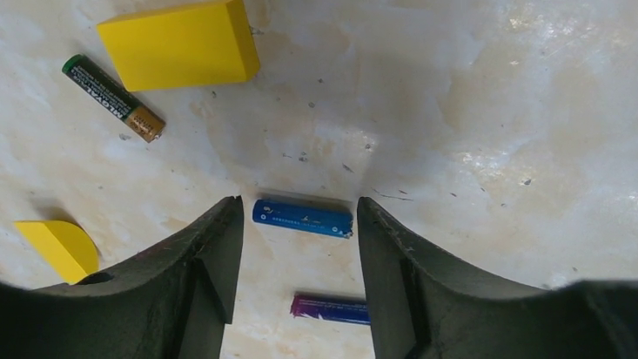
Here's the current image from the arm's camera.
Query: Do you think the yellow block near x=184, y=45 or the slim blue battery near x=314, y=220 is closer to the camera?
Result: the yellow block
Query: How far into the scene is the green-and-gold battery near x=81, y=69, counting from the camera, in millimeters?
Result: 143 mm
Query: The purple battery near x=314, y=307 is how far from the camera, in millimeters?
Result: 195 mm
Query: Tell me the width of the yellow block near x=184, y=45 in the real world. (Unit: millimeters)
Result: 25 mm
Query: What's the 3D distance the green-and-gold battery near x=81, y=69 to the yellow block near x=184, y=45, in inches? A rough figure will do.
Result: 2 in
